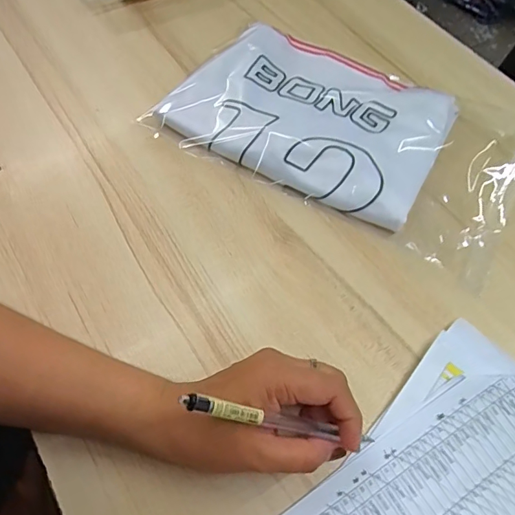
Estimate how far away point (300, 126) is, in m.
0.446
